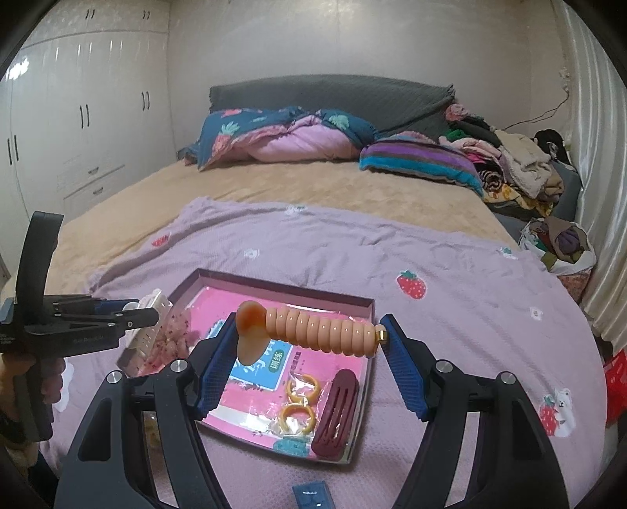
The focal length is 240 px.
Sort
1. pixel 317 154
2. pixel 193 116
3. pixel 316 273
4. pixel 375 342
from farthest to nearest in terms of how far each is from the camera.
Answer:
pixel 193 116
pixel 317 154
pixel 316 273
pixel 375 342

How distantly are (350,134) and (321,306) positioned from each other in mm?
1053

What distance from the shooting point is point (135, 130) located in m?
1.74

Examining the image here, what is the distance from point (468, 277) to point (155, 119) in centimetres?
302.8

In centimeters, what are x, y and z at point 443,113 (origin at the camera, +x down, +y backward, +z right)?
(-114.6, -144.6, 105.1)

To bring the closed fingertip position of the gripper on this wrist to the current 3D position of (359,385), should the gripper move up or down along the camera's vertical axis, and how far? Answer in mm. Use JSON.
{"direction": "down", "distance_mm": 111}

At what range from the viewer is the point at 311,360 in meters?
0.29

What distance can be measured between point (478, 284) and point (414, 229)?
23.3 centimetres

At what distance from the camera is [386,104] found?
5.108 feet

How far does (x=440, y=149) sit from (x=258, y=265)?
1046 mm

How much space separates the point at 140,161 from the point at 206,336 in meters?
2.61

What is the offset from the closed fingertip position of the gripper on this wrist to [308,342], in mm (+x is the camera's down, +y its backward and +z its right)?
(5, 17, -2)

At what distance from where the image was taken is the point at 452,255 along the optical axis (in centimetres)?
47.6

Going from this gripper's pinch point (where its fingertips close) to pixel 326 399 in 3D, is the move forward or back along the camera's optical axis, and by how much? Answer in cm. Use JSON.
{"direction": "forward", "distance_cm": 11.3}

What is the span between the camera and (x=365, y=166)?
105.8 centimetres

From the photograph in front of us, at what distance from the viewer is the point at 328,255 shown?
0.48 metres

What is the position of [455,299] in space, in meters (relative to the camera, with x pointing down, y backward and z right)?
(0.073, -0.361, 0.252)

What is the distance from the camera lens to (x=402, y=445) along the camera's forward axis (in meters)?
0.18

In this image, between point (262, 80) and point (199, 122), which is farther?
point (199, 122)

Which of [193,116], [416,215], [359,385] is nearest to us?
[359,385]

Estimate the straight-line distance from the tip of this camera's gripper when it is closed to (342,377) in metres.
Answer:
0.15

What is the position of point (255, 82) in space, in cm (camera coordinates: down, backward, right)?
(-159.1, -172.6, -51.1)

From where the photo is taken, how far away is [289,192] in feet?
2.68

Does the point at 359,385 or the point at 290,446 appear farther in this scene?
the point at 359,385

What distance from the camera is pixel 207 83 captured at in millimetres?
1863

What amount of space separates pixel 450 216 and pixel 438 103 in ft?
4.68

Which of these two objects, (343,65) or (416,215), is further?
(343,65)
